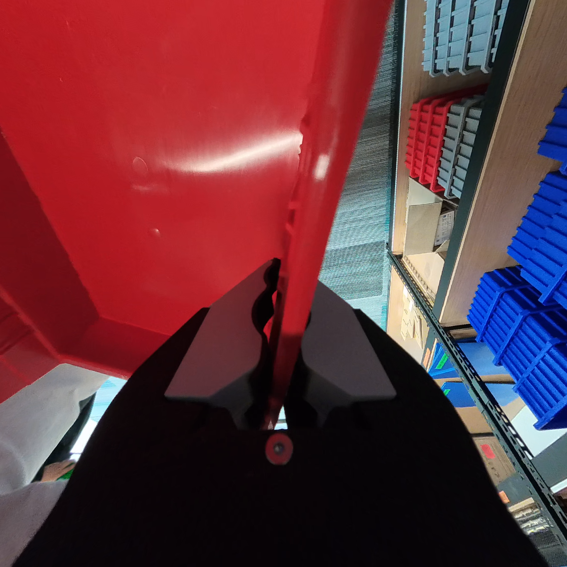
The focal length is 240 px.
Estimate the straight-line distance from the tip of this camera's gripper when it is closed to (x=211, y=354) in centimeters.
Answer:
8.8

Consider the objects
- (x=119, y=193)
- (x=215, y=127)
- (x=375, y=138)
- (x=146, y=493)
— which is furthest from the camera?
(x=375, y=138)

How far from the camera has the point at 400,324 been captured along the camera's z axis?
1757 mm

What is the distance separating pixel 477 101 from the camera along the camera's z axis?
634mm

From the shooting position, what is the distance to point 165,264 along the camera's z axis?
0.621 ft

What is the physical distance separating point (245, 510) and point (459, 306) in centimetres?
108.0

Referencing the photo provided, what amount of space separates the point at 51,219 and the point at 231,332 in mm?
196

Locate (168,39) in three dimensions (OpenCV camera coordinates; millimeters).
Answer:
(-51, -107, 105)

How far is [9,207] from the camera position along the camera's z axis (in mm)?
158

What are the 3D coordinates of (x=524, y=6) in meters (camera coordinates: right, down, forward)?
(0.428, -0.492, 0.422)

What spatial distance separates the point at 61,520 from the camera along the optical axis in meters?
0.044

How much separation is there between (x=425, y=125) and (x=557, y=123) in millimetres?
440

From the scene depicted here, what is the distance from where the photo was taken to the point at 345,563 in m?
0.037

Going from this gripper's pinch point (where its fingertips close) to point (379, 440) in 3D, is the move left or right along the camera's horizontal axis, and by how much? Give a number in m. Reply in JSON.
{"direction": "right", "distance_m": 0.023}

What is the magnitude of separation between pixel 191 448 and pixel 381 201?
1.436 meters

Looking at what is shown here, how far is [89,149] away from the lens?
0.466ft

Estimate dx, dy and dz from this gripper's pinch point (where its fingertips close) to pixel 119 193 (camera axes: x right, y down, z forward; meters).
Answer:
(-0.107, -0.046, 0.004)

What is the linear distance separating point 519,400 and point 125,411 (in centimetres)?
207.8

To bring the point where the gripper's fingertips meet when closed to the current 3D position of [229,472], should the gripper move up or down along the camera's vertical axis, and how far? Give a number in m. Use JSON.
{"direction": "down", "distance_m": 0.050}

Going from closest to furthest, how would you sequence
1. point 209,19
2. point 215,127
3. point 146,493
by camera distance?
point 146,493 → point 209,19 → point 215,127

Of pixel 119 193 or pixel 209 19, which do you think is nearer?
pixel 209 19

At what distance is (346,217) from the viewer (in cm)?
134.7

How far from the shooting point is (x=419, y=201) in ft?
3.469

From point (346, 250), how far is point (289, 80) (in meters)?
1.438

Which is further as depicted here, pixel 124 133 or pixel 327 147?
pixel 124 133

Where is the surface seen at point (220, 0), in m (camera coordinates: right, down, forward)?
(-0.025, -0.110, 0.093)

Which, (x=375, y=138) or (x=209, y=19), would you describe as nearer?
(x=209, y=19)
